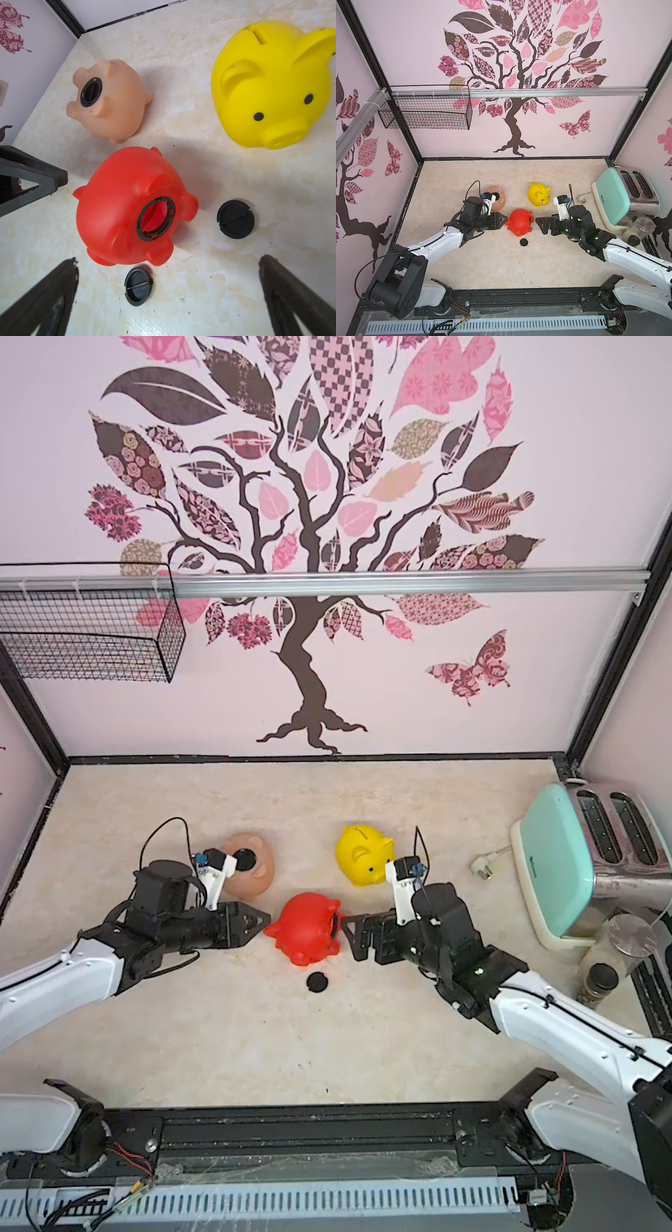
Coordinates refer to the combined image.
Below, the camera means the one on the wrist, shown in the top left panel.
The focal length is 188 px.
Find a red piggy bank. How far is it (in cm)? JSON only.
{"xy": [120, 201], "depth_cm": 15.5}
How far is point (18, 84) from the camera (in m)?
0.600
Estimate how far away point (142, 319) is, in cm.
20.8
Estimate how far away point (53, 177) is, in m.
0.195
